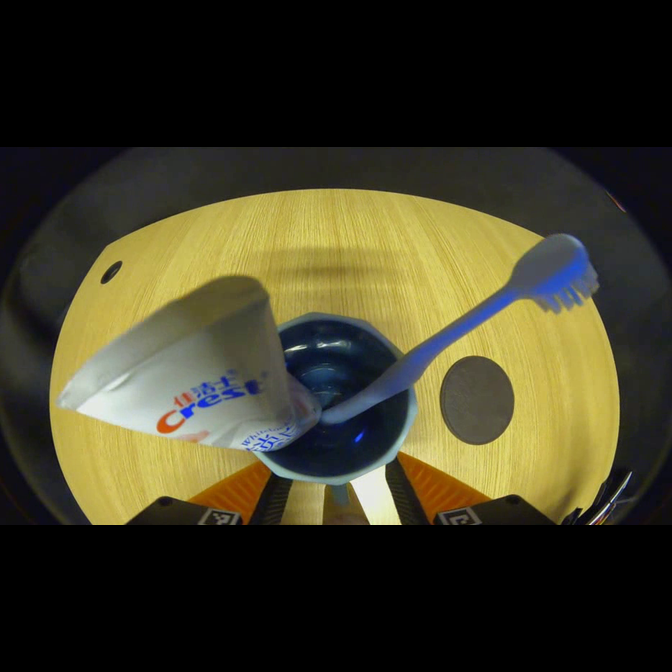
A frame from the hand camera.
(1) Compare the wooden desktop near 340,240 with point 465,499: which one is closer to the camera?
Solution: Point 465,499.
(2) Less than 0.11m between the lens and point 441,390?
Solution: No.
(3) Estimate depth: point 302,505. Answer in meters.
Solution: 0.178m.
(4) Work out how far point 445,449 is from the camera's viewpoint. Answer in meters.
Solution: 0.209m.
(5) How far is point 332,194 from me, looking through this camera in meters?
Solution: 0.384m.
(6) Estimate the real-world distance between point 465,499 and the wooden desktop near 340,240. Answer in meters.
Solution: 0.367m.
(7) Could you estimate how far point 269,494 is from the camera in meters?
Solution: 0.072m.
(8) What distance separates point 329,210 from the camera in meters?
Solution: 0.362m.
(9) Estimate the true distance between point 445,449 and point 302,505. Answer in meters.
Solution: 0.176m.
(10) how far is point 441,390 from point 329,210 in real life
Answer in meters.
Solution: 0.378m.
